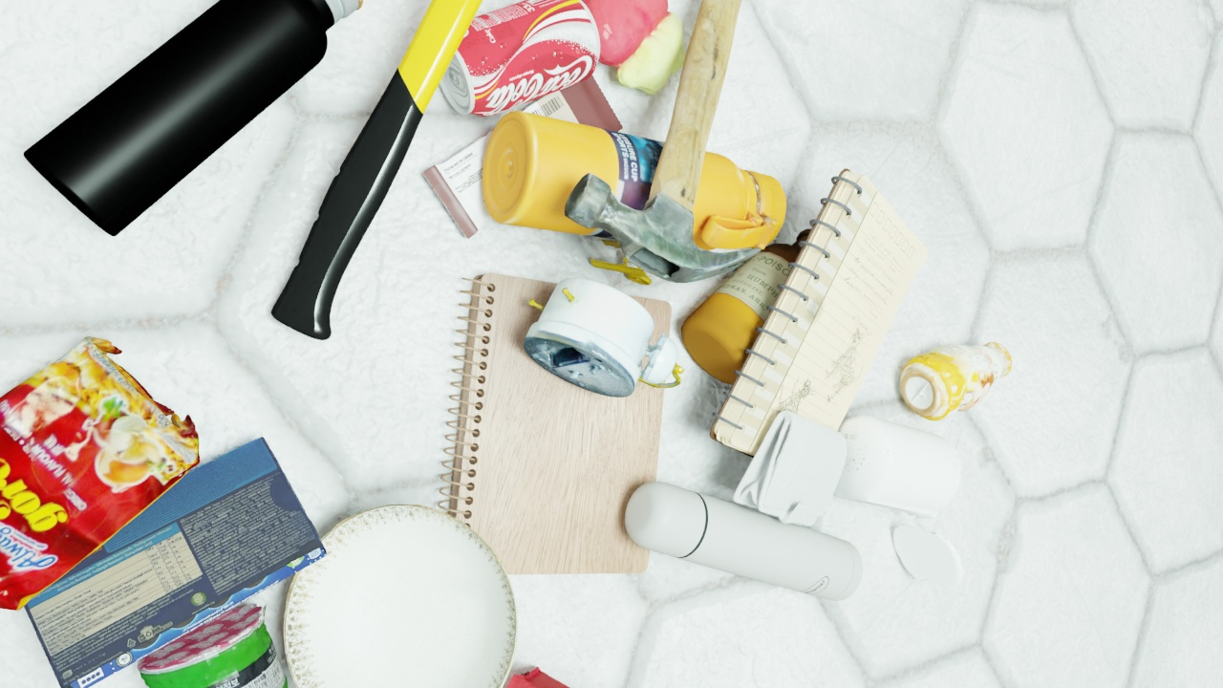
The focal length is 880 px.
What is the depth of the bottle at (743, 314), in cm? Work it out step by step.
Edges: (807, 229), (728, 384)
Physical size across the line of sight: about 14.2 cm
Size in the image = sqrt((807 - 728)^2 + (384 - 229)^2) = 174 px
Distance = focal length * physical size / size in the image = 880 * 14.2 / 174 = 71.8 cm
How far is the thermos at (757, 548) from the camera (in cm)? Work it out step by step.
Edges: (624, 507), (860, 576)
Physical size across the line of sight: about 19.5 cm
Size in the image = sqrt((860 - 624)^2 + (576 - 507)^2) = 246 px
Distance = focal length * physical size / size in the image = 880 * 19.5 / 246 = 69.8 cm
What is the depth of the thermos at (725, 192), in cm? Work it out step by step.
Edges: (483, 159), (785, 220)
Physical size across the line of sight: about 22.6 cm
Size in the image = sqrt((785 - 483)^2 + (220 - 159)^2) = 308 px
Distance = focal length * physical size / size in the image = 880 * 22.6 / 308 = 64.6 cm
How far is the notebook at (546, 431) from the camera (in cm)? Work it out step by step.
Edges: (546, 281), (546, 573)
Physical size across the line of sight: about 21.6 cm
Size in the image = 573 - 281 = 292 px
Distance = focal length * physical size / size in the image = 880 * 21.6 / 292 = 65.1 cm
